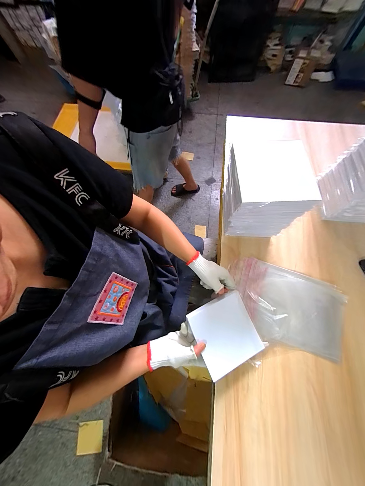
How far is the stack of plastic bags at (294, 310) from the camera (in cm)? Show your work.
Endpoints: (228, 270), (344, 308)
Actual span ≈ 34.4 cm
Span in the image = √((344 - 228)² + (308 - 270)²) = 122 px
Focal length ≈ 160 px
Distance from the camera = focal length × actual span / span in the image = 160 × 34.4 / 122 = 45.1 cm
